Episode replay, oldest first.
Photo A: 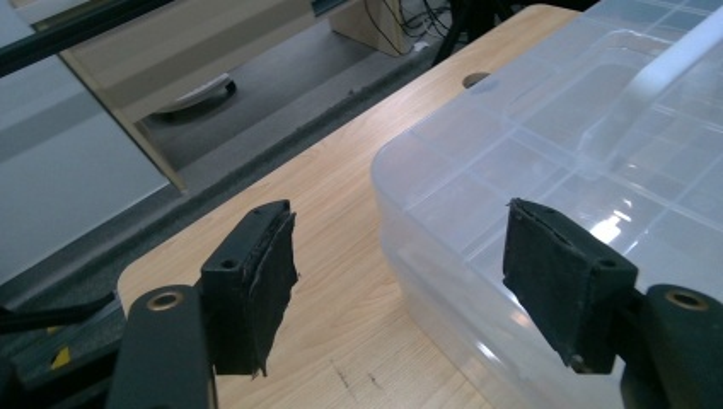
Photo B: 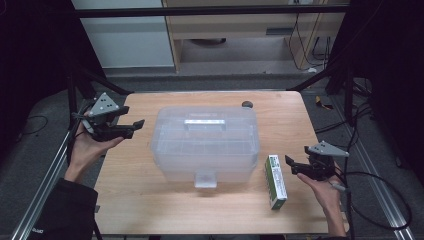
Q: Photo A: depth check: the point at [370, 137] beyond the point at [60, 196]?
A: No.
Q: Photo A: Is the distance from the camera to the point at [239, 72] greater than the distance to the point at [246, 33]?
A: Yes.
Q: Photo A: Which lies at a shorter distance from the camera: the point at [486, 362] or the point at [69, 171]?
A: The nearer one is the point at [486, 362].
